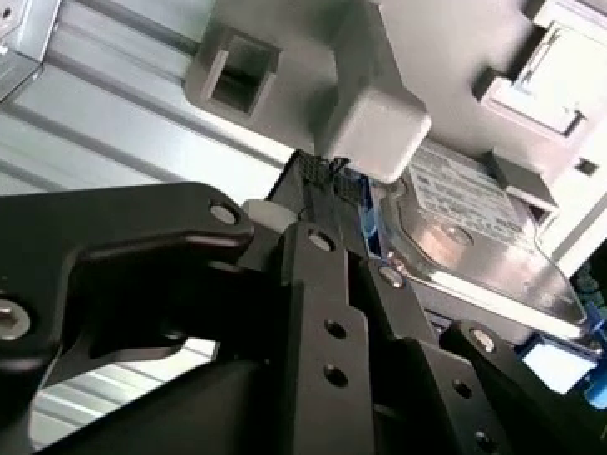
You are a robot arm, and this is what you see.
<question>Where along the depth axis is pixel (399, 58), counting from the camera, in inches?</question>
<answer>about 13.7 in</answer>
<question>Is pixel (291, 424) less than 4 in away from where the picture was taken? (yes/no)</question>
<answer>yes</answer>
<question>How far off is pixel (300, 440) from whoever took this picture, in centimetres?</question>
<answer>about 7.0 cm</answer>
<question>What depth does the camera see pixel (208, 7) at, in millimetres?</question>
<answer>about 341 mm</answer>
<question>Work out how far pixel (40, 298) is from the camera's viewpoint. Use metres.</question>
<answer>about 0.075 m</answer>
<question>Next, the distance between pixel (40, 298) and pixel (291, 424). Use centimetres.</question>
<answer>about 3.2 cm</answer>
